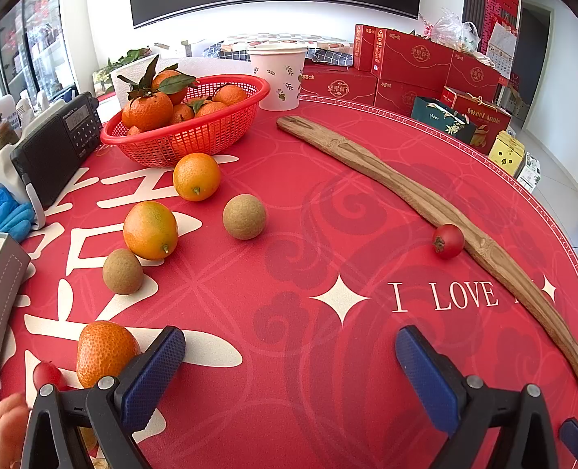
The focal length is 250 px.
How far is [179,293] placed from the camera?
123 mm

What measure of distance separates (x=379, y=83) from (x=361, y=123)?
105.2 cm

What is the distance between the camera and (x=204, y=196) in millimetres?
159

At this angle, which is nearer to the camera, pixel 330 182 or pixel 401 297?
pixel 401 297

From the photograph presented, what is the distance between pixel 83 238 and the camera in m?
0.151

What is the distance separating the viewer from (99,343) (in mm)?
71

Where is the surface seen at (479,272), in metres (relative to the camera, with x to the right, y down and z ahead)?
(0.127, 0.022, 0.129)

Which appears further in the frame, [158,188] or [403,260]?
[158,188]

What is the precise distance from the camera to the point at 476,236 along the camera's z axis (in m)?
0.139

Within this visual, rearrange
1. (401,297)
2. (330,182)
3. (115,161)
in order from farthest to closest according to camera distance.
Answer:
(115,161)
(330,182)
(401,297)

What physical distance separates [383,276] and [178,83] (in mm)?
232

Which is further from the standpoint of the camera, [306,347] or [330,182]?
[330,182]

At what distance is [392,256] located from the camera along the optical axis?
13.9cm

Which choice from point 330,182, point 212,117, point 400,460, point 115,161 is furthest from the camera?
point 115,161

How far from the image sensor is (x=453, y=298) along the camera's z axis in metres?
0.119

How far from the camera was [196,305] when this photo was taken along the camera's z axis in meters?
0.119

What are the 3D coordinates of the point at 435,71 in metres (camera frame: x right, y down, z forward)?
(0.738, -0.858, 0.914)

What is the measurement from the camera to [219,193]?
176 millimetres

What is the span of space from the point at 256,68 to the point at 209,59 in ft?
0.311

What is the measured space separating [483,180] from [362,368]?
0.238 meters

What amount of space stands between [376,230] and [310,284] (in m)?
0.059

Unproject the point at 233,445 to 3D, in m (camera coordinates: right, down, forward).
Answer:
(-0.023, 0.087, 0.074)

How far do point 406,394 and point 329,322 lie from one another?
0.171 feet
